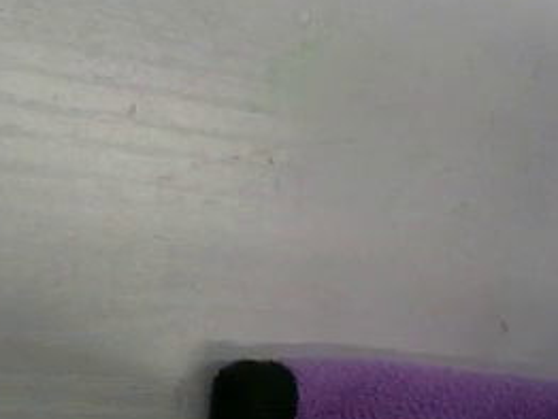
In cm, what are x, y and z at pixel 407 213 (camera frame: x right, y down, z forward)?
(2.5, 0.1, 16.2)

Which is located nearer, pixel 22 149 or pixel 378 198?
pixel 22 149

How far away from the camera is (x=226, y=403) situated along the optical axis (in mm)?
141

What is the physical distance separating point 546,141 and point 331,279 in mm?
61

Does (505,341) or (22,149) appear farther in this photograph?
(505,341)

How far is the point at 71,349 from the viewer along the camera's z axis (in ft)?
0.433

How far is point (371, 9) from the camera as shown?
0.520 feet

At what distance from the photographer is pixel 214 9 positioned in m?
0.144

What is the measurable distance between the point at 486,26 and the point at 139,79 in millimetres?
74

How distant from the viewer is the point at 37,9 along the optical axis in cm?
13.2

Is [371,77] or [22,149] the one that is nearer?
[22,149]

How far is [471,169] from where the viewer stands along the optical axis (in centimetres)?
16.9

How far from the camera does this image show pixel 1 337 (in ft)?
0.418

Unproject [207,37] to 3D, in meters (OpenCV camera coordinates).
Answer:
(-0.011, -0.028, 0.144)

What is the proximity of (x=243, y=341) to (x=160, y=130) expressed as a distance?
0.038m

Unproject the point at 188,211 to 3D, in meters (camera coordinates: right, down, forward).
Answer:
(-0.015, 0.001, 0.141)

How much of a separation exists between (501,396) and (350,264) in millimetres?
46

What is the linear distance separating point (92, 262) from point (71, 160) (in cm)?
1.6

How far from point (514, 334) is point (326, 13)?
0.077 m

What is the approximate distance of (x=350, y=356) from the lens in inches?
6.10

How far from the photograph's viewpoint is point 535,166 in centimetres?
17.7
